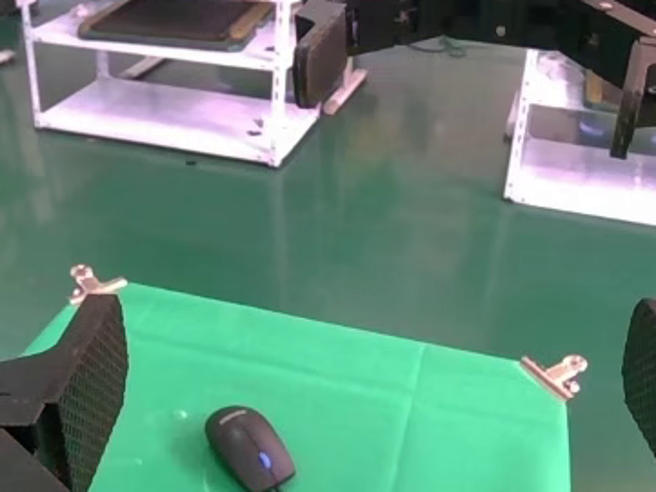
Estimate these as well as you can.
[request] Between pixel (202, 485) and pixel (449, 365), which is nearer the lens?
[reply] Pixel (202, 485).
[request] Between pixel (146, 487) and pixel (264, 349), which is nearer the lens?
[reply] Pixel (146, 487).
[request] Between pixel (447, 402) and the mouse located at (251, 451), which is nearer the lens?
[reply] The mouse located at (251, 451).
